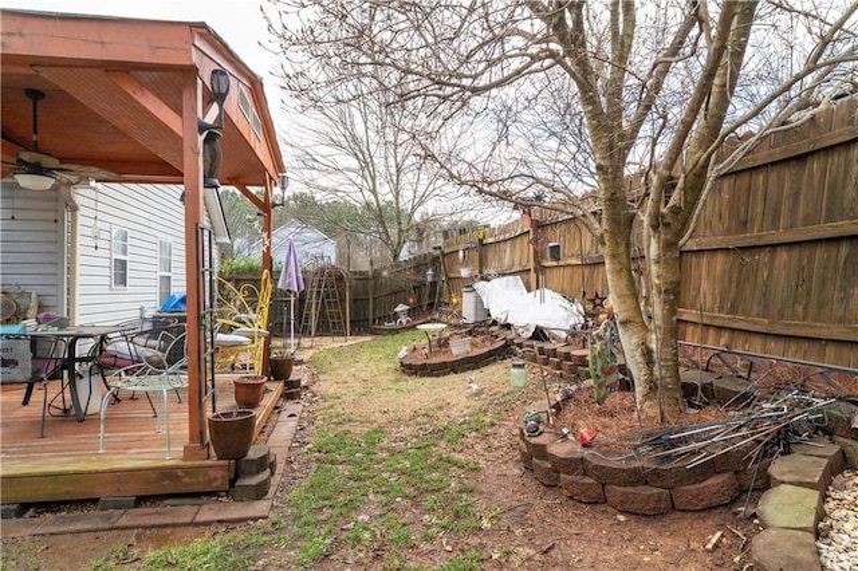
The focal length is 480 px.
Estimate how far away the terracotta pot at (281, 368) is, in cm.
584.8
